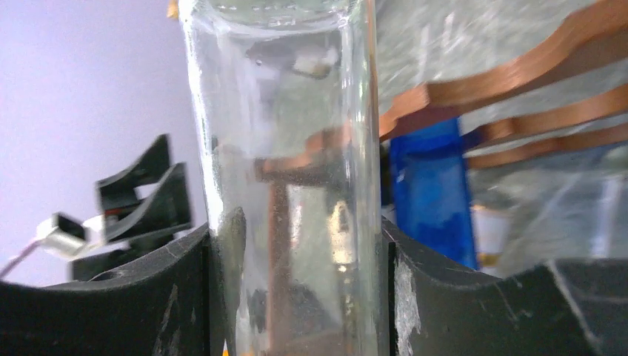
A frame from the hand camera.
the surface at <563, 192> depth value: 34.4 cm.
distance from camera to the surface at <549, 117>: 24.5 cm.
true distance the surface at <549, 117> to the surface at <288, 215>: 24.5 cm.
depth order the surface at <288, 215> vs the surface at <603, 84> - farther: The surface at <603, 84>.
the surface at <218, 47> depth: 9.1 cm.
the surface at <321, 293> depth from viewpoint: 9.9 cm.
